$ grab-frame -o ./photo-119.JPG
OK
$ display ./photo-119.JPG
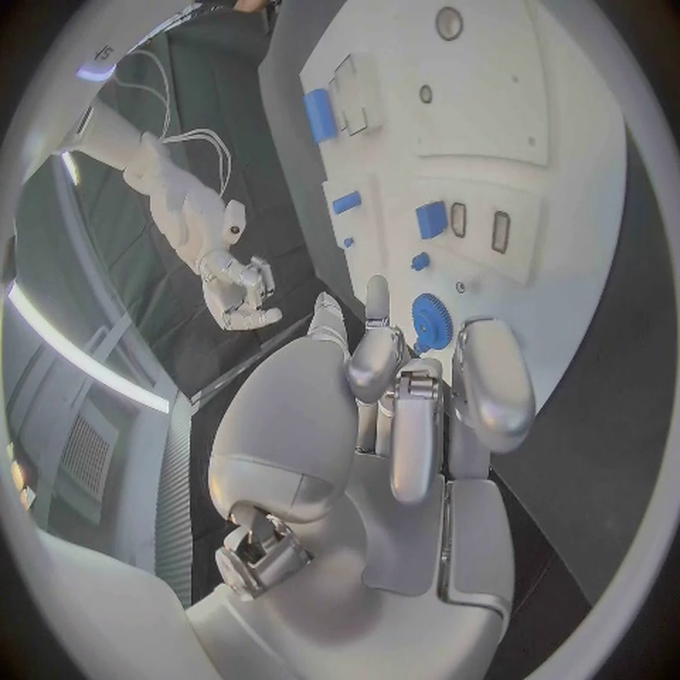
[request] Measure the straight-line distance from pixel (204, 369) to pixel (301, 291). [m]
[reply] About 0.838m.
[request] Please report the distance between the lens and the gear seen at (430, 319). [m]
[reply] About 0.216m.
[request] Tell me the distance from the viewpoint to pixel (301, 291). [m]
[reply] About 1.380m.
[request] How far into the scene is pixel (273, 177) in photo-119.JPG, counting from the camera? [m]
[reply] About 0.865m.
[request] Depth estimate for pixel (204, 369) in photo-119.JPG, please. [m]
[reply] About 1.128m.
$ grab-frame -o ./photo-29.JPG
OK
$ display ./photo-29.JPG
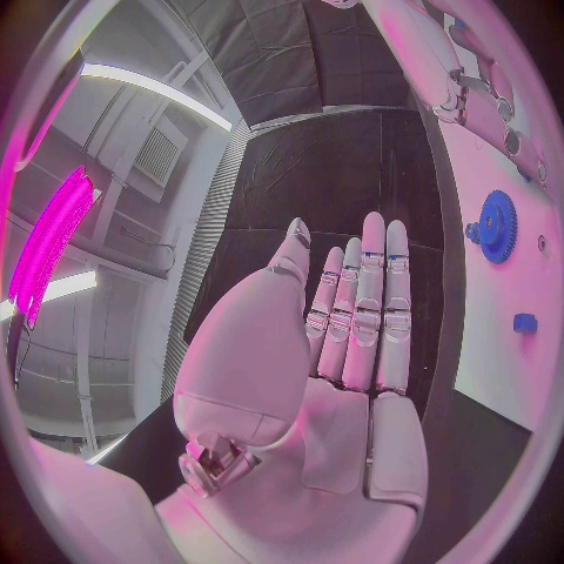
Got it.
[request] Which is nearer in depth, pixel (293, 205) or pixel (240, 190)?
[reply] Pixel (293, 205).
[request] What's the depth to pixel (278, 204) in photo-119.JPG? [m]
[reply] About 0.961m.
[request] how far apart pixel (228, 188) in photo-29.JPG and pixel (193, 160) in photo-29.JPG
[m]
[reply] About 1.029m.
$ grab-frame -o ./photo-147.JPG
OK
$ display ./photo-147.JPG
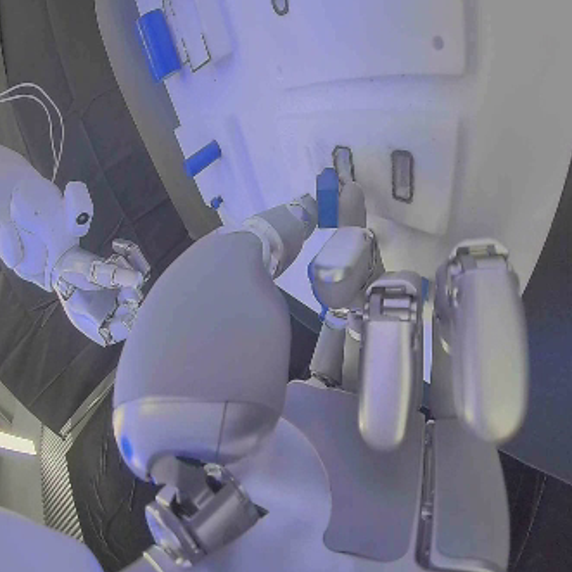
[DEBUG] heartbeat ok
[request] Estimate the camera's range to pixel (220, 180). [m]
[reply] About 0.258m.
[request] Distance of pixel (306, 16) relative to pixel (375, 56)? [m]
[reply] About 0.040m.
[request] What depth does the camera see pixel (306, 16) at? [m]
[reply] About 0.083m.
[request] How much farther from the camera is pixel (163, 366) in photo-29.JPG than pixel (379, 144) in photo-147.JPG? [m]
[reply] 1.122m.
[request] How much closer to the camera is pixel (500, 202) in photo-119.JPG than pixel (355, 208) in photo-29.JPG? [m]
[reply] 0.591m.
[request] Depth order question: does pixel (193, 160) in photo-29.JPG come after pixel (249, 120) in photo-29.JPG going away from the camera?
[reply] Yes.
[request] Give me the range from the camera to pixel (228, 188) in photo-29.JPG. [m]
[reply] About 1.192m.
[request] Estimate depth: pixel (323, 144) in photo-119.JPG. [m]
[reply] About 0.261m.
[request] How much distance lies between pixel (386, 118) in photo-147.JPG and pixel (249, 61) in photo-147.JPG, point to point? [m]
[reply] About 0.107m.
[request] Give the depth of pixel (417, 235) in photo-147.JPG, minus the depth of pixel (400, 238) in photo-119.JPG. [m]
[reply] -0.091m.
